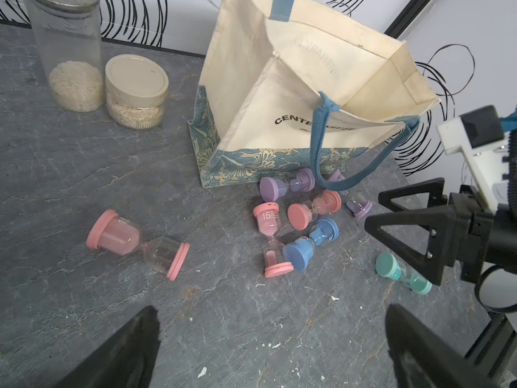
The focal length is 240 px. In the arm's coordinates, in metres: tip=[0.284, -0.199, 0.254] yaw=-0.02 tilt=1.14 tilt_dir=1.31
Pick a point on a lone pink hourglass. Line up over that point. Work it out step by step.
Lone pink hourglass: pixel (138, 243)
Where the gripper would land: (170, 341)
Gap right in the image ≈ -0.060 m
Gap up in the image ≈ 0.096 m
Image right, in the arm's axes = (cos(yaw), sin(yaw)) = (cos(-0.02), sin(-0.02)) = (1.000, -0.020)
Image up, in the arm's axes = (-sin(yaw), cos(yaw)) = (0.020, 1.000)
Move = gap right × image right + gap up × image up = -0.060 × (1.000, -0.020) + 0.096 × (0.020, 1.000) = (-0.058, 0.097) m
Target = tip + move = (0.284, -0.199) + (-0.058, 0.097) = (0.226, -0.102) m
Length of the move = √((-0.058)² + 0.097²) = 0.113 m
Lined up before the move (within 0.02 m)? 0.113 ≥ 0.02, so no
